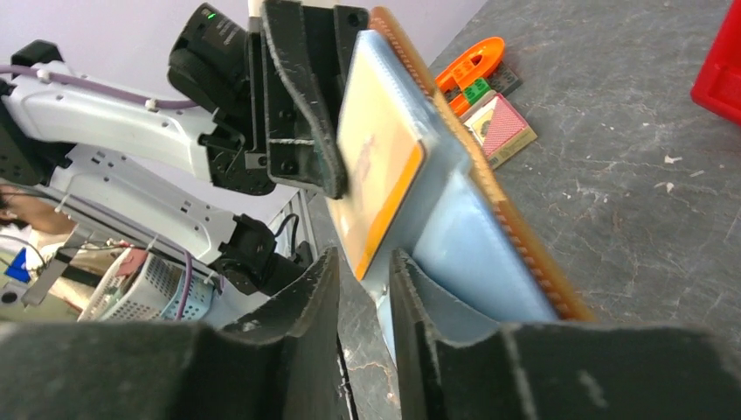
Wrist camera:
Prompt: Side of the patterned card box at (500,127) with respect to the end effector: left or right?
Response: Right

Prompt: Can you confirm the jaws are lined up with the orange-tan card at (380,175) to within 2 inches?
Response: Yep

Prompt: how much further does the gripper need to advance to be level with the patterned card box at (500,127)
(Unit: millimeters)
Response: 257 millimeters

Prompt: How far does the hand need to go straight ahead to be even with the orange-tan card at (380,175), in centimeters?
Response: 1.5 centimeters

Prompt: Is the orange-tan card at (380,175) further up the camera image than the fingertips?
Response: Yep

